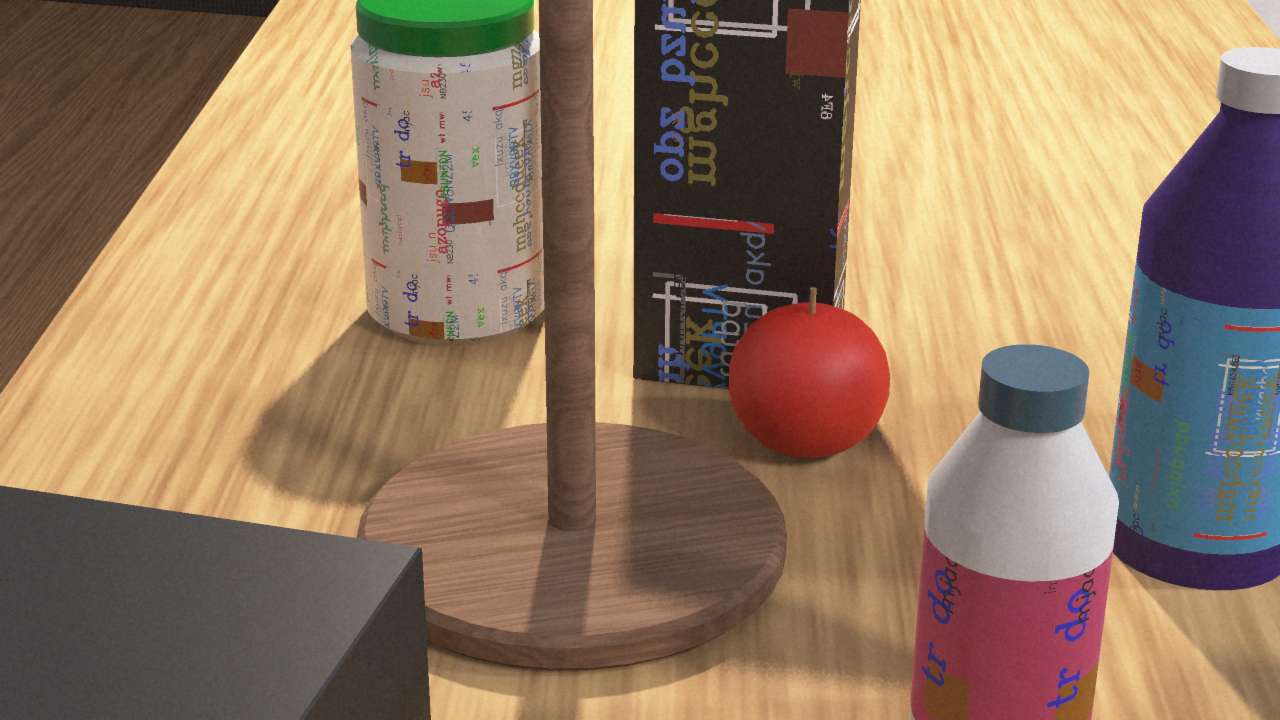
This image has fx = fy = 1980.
Pick the nearer of the bottle seen at (1016, 551) and the jar seen at (449, 166).
Answer:
bottle
What's the camera depth reading for the surface at (863, 339) in cm? A rough figure will do.
Answer:
76
Compute the depth of the surface at (768, 139) in camera coordinates. [cm] A rough figure will do.
Answer:
79
depth check: the surface at (416, 82) beyond the surface at (577, 64)? Yes or no?
Answer:
yes
Report the point-to-point distance between the jar seen at (449, 166) and the surface at (577, 64). [cm] A rough figure will do.
Answer:
21
Check whether the surface at (1250, 36) lies at a greater depth than the surface at (840, 450). Yes or no?
Answer:
yes
What's the camera's distance to the surface at (385, 560) in cm? A rough figure will do.
Answer:
59
